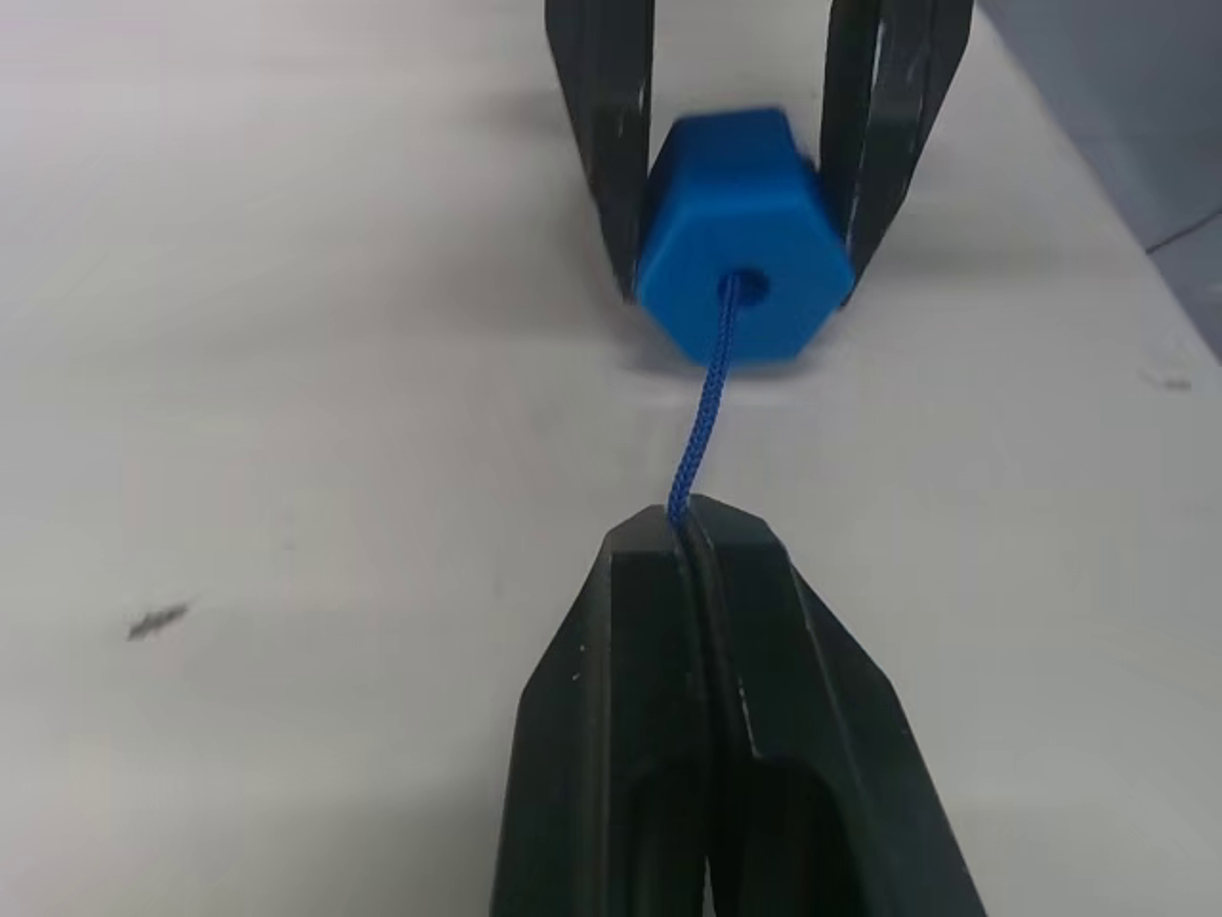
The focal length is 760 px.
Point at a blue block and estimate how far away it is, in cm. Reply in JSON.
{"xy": [732, 199], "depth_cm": 10.2}
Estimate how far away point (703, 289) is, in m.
0.111
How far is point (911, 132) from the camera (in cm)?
10.5
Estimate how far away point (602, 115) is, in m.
0.106
